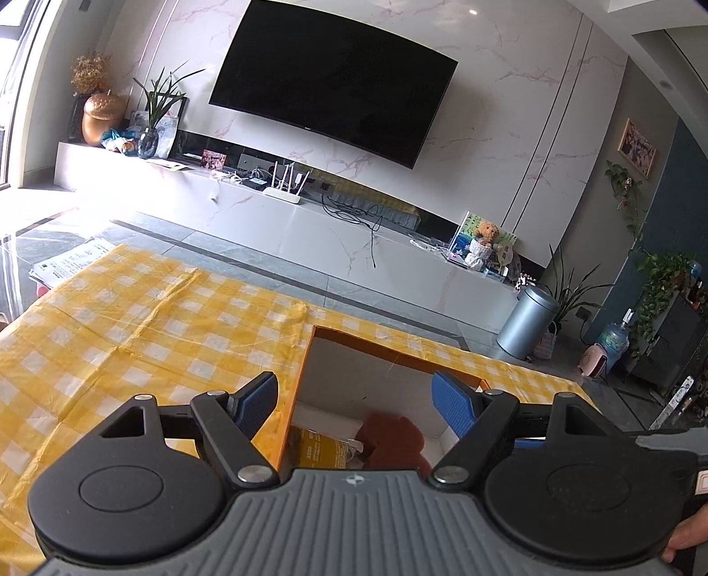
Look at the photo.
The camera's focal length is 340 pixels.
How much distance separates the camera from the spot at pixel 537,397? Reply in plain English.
That's 2.0 feet.
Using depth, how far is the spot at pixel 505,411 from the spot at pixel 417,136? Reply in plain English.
I get 5.8 feet.
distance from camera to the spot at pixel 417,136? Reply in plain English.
Somewhere near 5.3 feet.
